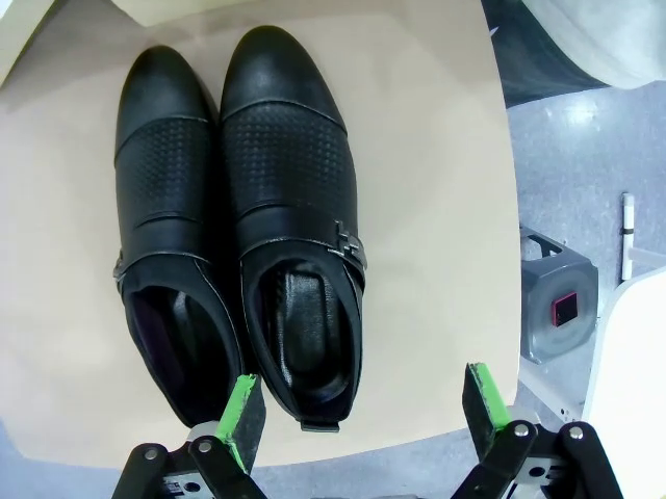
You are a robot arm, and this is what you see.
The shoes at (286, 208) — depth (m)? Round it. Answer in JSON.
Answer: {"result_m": 0.21}
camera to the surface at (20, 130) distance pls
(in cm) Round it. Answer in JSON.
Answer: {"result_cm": 25}
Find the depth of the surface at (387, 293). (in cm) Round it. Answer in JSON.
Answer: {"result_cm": 28}
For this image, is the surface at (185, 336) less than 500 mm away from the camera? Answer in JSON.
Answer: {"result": true}
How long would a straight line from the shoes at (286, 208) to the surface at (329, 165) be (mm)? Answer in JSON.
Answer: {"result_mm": 42}
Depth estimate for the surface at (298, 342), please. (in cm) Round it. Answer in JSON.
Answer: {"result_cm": 22}
